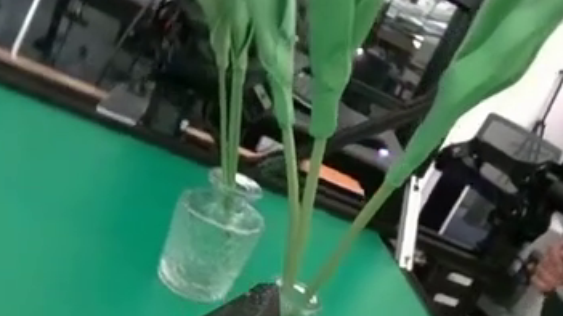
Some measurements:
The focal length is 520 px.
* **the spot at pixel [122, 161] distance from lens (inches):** 25.9
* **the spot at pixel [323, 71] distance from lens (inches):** 7.5
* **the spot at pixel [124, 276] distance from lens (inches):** 17.3
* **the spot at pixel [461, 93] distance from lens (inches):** 6.8
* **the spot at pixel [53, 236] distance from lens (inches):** 17.8
